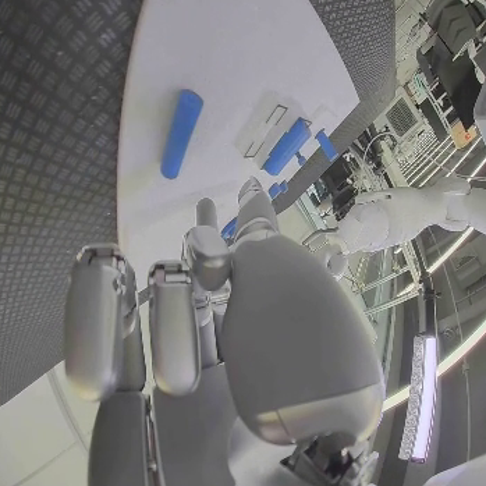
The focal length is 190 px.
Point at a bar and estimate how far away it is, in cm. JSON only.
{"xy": [181, 132], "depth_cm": 9.9}
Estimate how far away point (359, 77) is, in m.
0.220
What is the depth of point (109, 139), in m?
0.091
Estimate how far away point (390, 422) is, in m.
1.551
